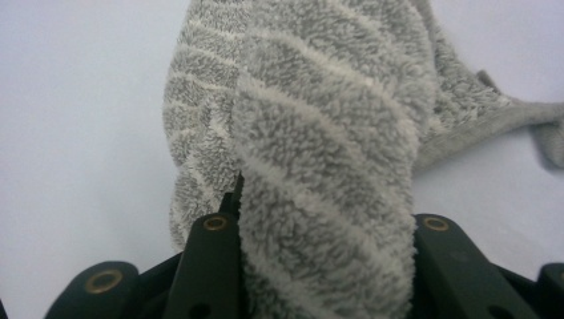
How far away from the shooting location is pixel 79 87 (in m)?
0.161

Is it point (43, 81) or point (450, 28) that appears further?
point (43, 81)

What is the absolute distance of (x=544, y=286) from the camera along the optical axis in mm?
60

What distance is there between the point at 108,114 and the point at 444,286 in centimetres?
16.4

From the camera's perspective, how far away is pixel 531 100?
0.101 metres

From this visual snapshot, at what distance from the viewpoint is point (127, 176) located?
139 mm

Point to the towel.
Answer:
[319,145]

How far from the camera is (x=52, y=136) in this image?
154 mm

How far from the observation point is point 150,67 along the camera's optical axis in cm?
15.7

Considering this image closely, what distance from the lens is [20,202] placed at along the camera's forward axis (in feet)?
0.473

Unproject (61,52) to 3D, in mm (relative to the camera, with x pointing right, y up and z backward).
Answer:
(-132, 64, -172)

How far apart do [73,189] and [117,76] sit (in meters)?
0.064

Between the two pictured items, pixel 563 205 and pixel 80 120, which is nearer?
pixel 563 205

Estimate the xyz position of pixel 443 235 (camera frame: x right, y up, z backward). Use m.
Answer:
(0.039, -0.019, -0.069)

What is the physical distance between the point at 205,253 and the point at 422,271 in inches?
1.88

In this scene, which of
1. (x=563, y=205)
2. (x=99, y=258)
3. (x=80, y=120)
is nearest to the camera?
(x=563, y=205)

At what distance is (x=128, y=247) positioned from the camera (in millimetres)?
127

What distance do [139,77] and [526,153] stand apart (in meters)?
0.177
